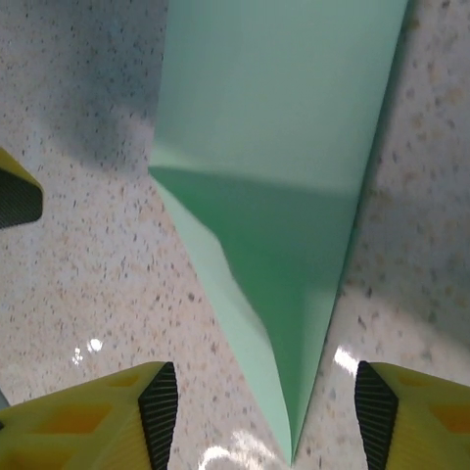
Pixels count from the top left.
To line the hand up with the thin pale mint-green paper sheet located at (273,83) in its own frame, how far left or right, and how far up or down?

right by 0.003 meters and up by 0.061 meters

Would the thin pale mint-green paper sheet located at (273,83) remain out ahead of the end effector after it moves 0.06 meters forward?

yes

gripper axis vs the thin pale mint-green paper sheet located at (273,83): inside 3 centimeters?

no

